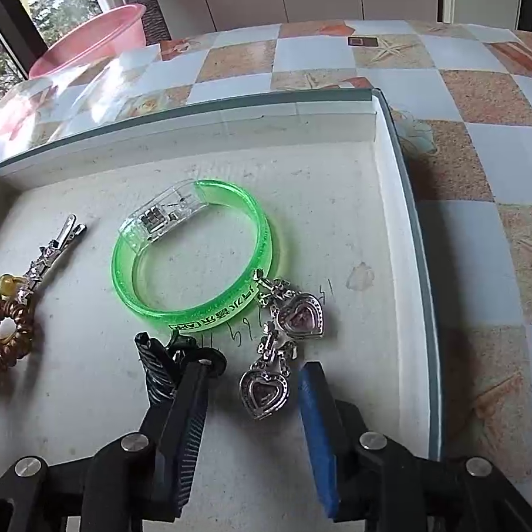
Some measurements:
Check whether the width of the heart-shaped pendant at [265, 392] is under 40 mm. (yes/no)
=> Yes
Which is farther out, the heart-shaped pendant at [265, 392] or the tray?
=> tray
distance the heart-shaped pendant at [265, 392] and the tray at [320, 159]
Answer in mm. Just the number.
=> 123
